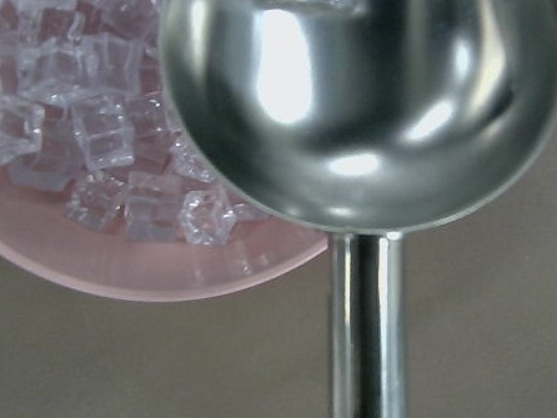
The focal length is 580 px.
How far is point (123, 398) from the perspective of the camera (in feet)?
0.99

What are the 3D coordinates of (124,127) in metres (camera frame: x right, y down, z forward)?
(-0.064, -0.034, 0.244)

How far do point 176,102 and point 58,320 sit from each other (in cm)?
19.3

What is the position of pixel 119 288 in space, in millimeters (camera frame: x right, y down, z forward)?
(-55, 27, 206)

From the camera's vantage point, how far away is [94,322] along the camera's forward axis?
30.1 cm

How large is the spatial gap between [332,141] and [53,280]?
11.4cm

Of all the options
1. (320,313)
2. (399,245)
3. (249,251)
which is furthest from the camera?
(320,313)

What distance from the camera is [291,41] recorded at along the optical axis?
15.2 cm

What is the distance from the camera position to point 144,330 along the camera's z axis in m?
0.30

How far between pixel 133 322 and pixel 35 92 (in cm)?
12.6

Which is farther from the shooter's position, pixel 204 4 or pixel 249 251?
pixel 249 251

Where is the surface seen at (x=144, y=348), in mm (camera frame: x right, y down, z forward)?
(-67, 70, 302)

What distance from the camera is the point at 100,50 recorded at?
23.9 cm

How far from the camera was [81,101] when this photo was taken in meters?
0.24

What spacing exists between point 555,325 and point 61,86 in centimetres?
27.1

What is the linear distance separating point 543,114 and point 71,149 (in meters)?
0.18

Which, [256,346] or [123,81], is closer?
[123,81]

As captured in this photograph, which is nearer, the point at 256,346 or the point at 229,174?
the point at 229,174

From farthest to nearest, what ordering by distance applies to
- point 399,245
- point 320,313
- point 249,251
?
point 320,313, point 249,251, point 399,245

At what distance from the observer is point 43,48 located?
23.0cm

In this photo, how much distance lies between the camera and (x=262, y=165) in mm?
147

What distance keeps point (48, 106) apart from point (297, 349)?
167 millimetres

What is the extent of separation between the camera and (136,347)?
302mm
